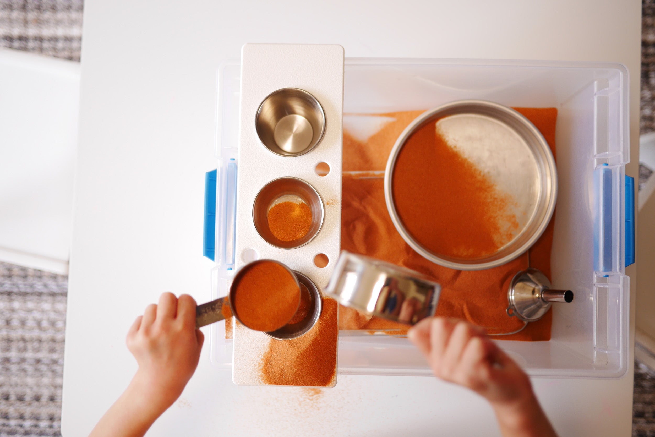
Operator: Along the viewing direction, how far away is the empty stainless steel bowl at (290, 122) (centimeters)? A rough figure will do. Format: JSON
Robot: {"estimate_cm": 42}
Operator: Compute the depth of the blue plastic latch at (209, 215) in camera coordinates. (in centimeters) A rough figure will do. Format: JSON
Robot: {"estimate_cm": 43}
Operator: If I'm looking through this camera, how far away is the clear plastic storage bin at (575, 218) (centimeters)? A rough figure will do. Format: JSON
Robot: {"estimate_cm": 45}
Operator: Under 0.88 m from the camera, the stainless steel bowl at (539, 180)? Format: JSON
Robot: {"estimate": true}
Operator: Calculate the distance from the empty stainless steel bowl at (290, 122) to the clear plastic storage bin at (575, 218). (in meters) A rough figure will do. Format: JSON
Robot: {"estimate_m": 0.30}
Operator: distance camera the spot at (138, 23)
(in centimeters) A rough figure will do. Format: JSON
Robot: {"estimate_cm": 48}
